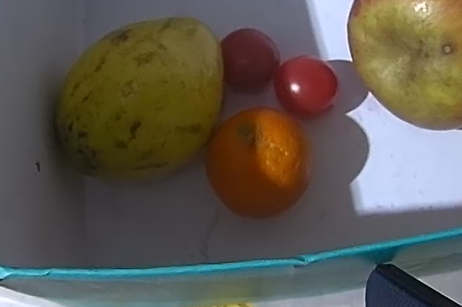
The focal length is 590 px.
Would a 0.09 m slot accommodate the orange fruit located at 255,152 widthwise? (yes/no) yes
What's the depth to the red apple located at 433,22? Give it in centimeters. Around 18.9 cm.
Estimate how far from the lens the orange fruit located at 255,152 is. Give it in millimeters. The depth is 209 mm.
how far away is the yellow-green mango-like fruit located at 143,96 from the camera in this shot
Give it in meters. It's 0.201 m away.
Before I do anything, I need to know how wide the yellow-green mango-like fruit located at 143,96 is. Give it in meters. I'd put it at 0.061 m.
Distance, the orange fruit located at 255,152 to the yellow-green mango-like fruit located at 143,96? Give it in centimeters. Estimated: 4.5 cm.
